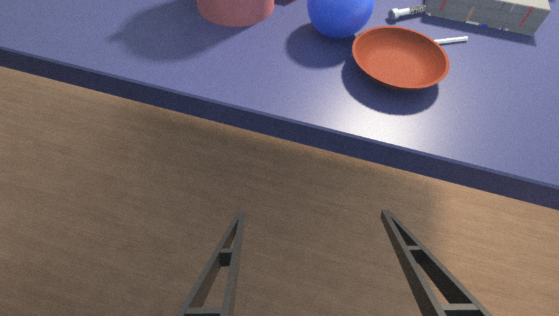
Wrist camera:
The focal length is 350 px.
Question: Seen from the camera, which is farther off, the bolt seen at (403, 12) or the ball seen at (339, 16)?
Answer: bolt

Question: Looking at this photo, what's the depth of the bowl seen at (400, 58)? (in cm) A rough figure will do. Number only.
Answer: 35

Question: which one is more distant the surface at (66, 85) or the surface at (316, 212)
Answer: surface at (66, 85)

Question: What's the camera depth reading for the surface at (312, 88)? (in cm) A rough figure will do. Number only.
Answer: 32

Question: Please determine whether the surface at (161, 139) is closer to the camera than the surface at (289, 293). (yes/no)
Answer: no

